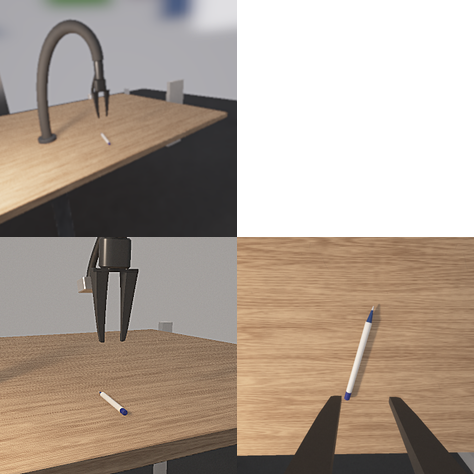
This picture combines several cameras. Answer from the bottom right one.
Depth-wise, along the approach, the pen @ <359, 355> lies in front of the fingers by 10.1 centimetres.
